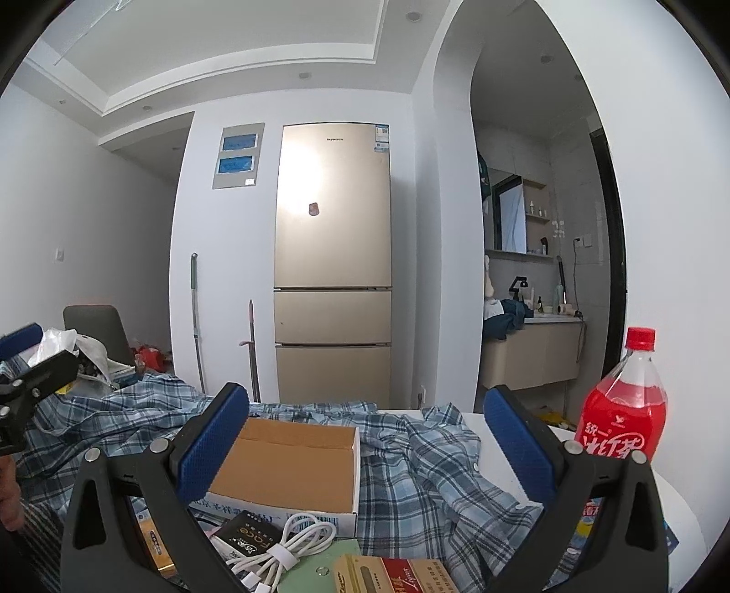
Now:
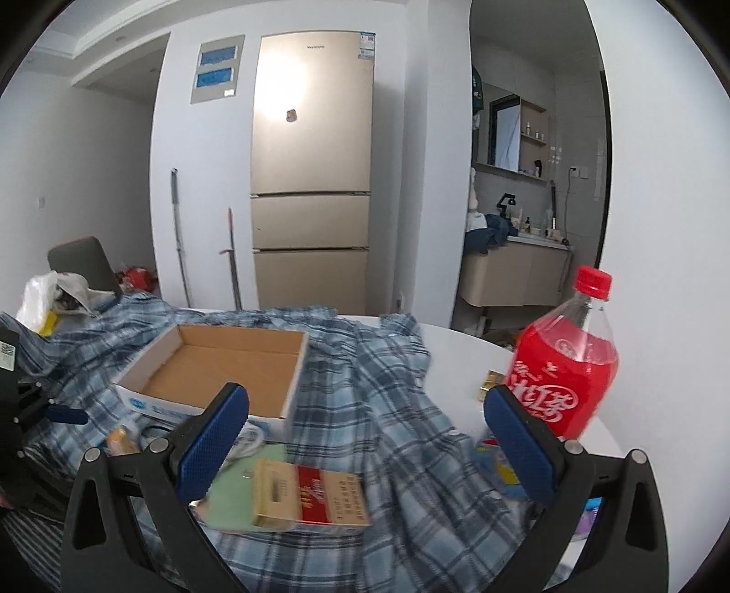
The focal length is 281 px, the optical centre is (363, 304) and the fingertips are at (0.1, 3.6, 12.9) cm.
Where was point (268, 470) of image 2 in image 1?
[356, 565]
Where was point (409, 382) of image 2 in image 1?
[469, 467]
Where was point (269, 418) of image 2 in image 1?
[338, 514]
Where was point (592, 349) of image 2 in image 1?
[649, 394]
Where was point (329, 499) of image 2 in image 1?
[422, 585]
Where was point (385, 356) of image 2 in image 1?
[442, 445]
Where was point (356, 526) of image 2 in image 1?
out of view
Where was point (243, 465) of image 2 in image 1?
[315, 563]
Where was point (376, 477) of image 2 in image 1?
[460, 558]
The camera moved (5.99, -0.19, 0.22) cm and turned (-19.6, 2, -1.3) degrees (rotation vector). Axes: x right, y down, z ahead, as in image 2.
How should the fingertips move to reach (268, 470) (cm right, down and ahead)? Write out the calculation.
Match in image 1: (356, 565)
Lens distortion: too large to triangulate
Estimated depth ≈ 18.7 cm
Right of the camera ≈ -7.7 cm
Down from the camera ≈ 13.2 cm
Offset = (right, down, depth) - fingertips = (-7.7, 13.2, 18.7) - (0.1, 3.6, 12.9) = (-7.8, 9.6, 5.8) cm
Between the fingers? no
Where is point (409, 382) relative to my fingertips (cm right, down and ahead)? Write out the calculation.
Match in image 1: (469, 467)
Lens distortion: too large to triangulate
Estimated depth ≈ 34.2 cm
Right of the camera ≈ 5.8 cm
Down from the camera ≈ 9.8 cm
Offset = (right, down, depth) - fingertips = (5.8, 9.8, 34.2) - (0.1, 3.6, 12.9) = (5.7, 6.2, 21.3) cm
Between the fingers? no
